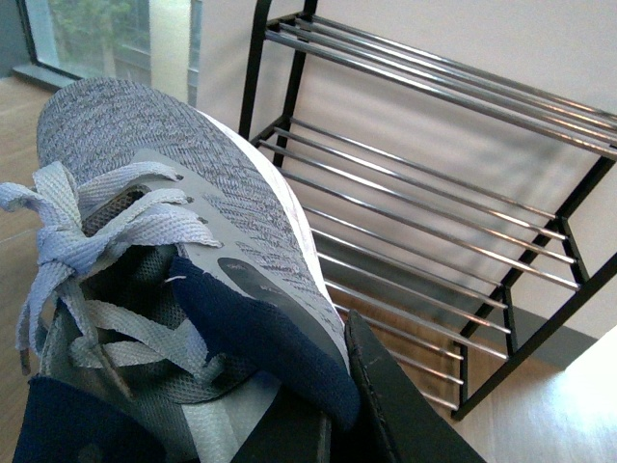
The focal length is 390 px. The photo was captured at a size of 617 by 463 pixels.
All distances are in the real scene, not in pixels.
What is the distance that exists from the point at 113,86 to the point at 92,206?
9.0 cm

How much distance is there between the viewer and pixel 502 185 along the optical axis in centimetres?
62.1

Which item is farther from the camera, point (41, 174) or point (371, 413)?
point (41, 174)

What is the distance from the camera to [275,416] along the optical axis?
6.2 cm

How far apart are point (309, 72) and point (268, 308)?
2.092 feet

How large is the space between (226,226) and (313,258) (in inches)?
1.76

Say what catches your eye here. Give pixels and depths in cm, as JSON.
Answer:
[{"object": "grey sneaker", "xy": [183, 183], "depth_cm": 12.4}]

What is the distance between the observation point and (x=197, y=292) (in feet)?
0.25

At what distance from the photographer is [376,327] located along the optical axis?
0.74 m

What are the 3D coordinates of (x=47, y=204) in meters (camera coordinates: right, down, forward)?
(-0.062, -0.008, 0.091)

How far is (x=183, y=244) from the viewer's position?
90 millimetres

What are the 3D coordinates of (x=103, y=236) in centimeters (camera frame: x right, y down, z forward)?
(-4.7, 0.0, 8.8)

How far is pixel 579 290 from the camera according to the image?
0.46m

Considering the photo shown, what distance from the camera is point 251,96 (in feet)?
1.53

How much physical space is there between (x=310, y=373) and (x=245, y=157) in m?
0.11

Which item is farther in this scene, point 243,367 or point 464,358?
point 464,358

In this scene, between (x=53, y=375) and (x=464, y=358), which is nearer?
(x=53, y=375)

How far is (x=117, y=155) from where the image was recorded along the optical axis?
0.14 m
